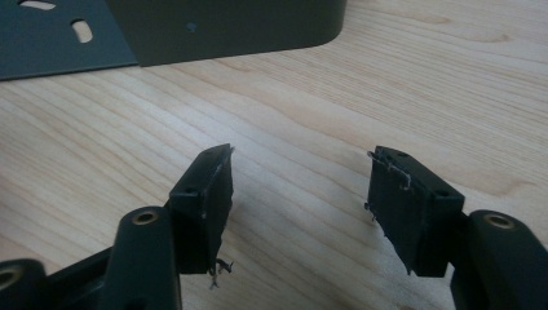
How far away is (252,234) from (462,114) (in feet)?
0.375

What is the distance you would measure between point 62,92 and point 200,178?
118 mm

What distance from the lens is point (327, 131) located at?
129 mm

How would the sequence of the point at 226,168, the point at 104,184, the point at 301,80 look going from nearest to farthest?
1. the point at 226,168
2. the point at 104,184
3. the point at 301,80

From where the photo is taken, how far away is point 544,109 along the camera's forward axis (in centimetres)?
13.6

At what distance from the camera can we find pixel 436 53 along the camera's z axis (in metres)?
0.156

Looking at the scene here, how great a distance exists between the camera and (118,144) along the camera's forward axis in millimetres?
125

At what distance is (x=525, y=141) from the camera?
12.7 cm

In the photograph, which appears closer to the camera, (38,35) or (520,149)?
(520,149)

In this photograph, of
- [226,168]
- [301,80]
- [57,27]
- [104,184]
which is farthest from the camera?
[57,27]

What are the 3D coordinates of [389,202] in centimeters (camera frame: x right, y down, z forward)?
(3.4, 1.4, 8.2)

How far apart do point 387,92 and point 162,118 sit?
0.111 m

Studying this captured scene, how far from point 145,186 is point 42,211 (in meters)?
0.040

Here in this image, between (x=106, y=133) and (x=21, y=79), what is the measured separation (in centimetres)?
6.6

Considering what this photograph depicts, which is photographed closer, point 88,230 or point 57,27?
point 88,230

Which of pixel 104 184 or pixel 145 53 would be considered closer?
pixel 104 184

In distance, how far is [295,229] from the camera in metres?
0.106

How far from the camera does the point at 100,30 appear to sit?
0.167 meters

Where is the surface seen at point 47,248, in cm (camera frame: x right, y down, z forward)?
(-8.3, 3.4, 10.2)

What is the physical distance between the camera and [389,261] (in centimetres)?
10.0

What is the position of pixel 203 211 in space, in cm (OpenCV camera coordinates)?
(-1.7, 1.3, 6.7)

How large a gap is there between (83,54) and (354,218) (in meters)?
0.167

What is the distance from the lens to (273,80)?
0.477 ft
